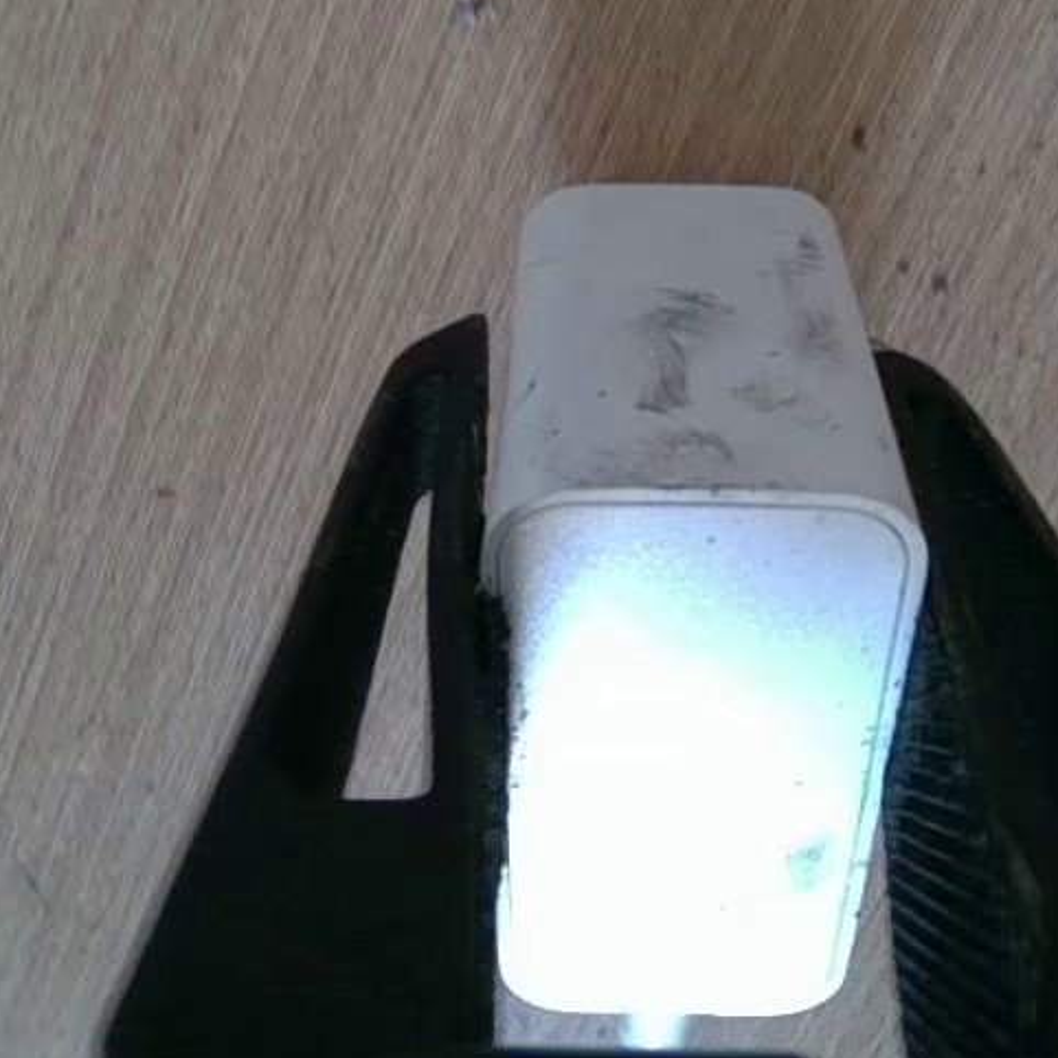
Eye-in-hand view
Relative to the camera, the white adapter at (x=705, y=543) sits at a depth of 9cm.
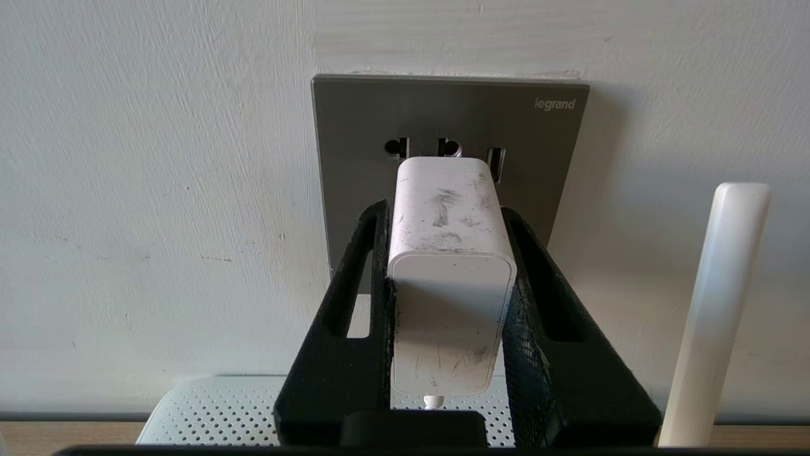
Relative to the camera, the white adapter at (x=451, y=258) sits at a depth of 9cm.
